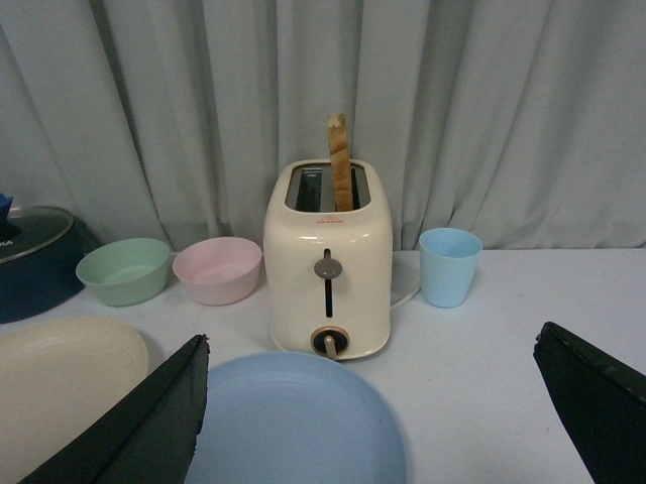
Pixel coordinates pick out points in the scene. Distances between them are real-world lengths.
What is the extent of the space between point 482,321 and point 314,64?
0.369 m

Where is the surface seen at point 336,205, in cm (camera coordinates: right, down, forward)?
(1.3, -4.3, 41.8)

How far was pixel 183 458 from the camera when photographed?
86 mm

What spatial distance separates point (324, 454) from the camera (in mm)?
337

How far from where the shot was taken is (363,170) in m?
0.495

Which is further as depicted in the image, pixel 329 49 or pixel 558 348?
pixel 329 49

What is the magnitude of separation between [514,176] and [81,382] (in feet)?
1.894

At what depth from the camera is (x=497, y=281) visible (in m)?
0.555

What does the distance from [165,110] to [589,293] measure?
0.603m

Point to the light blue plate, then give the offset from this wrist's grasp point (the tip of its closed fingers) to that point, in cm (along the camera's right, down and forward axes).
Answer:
[294,425], offset (-3.5, 13.9, 26.3)

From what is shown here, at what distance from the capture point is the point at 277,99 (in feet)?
1.630

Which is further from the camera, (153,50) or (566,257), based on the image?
(566,257)

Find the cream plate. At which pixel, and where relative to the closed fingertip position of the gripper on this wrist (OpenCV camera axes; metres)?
[61, 387], offset (-0.279, 0.123, 0.310)

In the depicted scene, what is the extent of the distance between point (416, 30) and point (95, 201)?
18.89 inches

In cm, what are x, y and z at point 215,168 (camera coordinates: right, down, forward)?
(-14.8, -10.7, 54.9)

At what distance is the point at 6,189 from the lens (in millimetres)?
573

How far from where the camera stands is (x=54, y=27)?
1.451 ft

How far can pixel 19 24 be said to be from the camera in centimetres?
43.9

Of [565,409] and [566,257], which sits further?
[566,257]
